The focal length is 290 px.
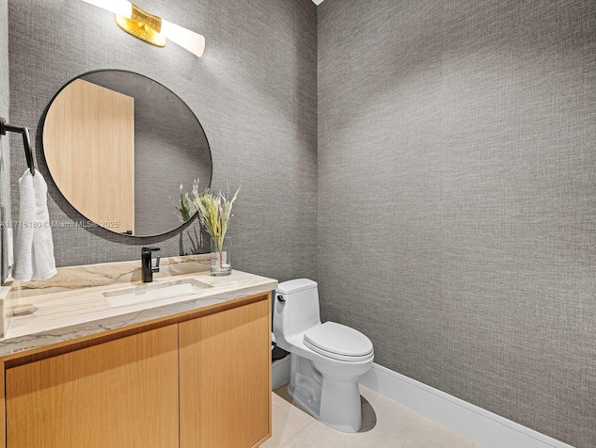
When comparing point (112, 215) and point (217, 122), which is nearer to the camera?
point (112, 215)

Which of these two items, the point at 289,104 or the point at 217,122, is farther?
the point at 289,104

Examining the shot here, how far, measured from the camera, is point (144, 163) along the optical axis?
1.44 metres

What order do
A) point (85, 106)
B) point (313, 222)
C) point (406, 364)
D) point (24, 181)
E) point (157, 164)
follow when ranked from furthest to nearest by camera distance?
point (313, 222)
point (406, 364)
point (157, 164)
point (85, 106)
point (24, 181)

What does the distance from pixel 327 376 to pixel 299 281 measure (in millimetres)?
612

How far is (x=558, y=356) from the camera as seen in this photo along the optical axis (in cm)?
132

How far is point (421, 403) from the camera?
1.73m

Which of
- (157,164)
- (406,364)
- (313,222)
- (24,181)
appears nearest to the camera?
(24,181)

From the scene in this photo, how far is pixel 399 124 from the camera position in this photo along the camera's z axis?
5.99 ft

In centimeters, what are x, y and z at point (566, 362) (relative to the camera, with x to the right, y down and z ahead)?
(121, 63, 131)

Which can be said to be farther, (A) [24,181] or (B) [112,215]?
(B) [112,215]

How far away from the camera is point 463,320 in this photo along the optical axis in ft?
5.20

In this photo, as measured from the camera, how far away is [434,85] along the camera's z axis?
168 centimetres

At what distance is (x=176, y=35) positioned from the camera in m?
1.46

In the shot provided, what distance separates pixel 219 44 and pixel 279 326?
5.63 ft

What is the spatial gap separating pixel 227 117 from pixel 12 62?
92cm

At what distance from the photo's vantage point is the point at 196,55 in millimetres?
1585

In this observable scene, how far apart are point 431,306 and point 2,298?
1.82 m

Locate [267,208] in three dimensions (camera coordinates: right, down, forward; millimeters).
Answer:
(-204, -104, 1947)

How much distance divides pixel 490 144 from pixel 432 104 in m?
0.40

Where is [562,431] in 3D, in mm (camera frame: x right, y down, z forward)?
(1206, 944, 1316)

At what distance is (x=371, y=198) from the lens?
196 centimetres

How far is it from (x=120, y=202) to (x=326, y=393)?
58.0 inches
